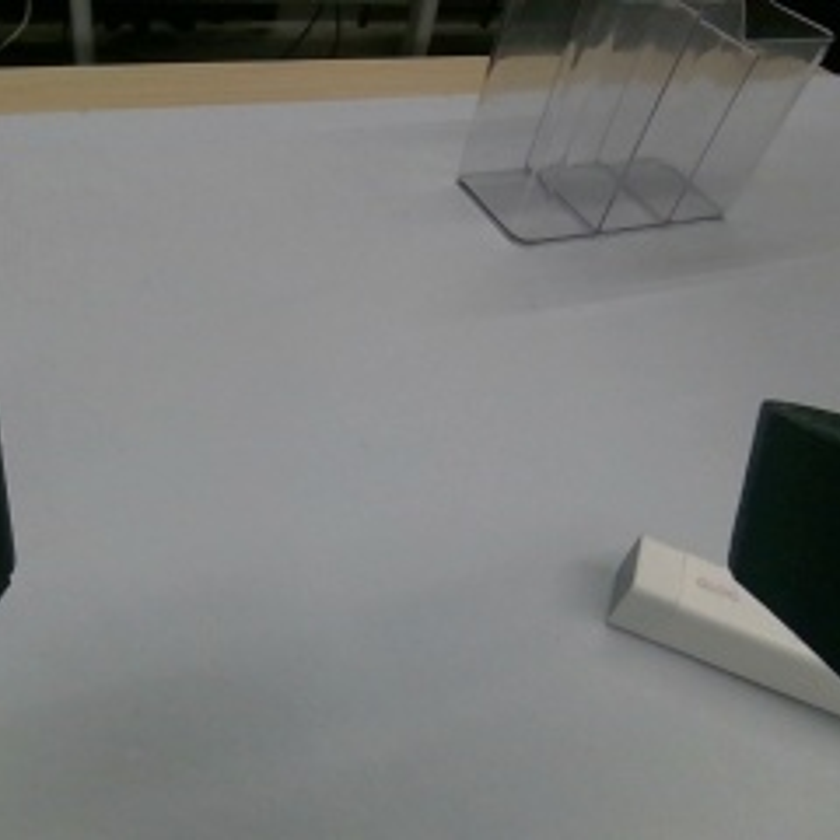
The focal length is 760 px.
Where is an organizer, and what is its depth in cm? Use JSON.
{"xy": [638, 89], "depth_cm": 30.2}
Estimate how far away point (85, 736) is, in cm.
16.9
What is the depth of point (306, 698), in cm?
18.2
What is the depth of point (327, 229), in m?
0.319
